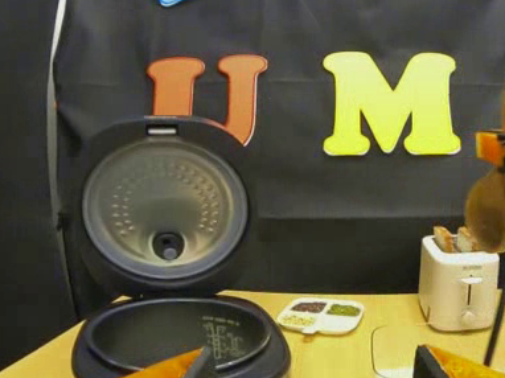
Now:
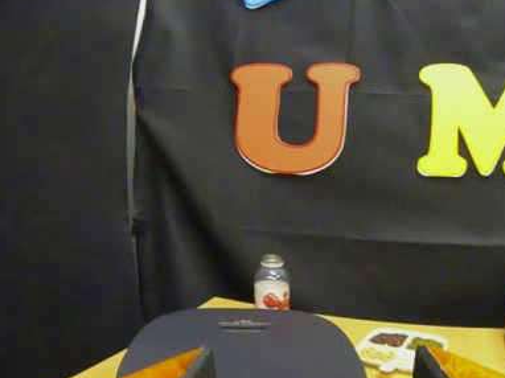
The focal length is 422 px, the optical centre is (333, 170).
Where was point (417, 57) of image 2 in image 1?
[321, 46]
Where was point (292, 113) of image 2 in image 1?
[205, 102]
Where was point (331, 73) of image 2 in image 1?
[240, 64]
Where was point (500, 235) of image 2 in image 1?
[404, 207]
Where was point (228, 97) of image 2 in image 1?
[144, 90]
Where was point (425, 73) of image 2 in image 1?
[328, 61]
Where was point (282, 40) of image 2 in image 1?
[194, 35]
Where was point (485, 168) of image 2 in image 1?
[387, 146]
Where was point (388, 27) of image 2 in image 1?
[294, 19]
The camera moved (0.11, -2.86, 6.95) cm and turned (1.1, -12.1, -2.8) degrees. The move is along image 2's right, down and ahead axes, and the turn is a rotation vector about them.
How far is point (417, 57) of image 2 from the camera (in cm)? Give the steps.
In image 1: (321, 46)
Lens distortion: too large to triangulate
Estimated depth: about 90.0 cm
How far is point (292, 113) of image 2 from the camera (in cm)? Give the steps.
In image 1: (205, 102)
Lens distortion: too large to triangulate
Estimated depth: about 94.4 cm
